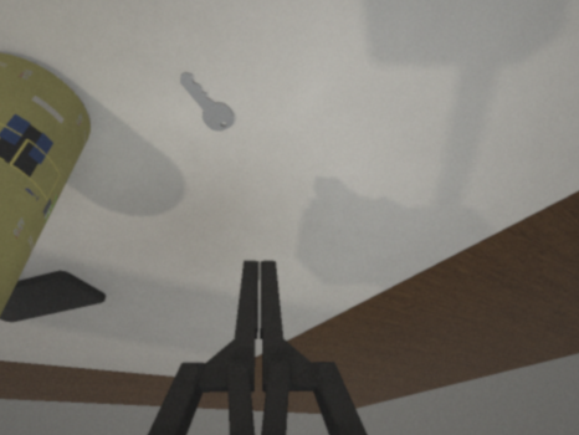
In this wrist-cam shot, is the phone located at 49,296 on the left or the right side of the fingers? Left.
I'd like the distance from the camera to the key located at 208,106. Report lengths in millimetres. 189 mm.
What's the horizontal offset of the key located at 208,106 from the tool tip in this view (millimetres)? Left: 31 mm.
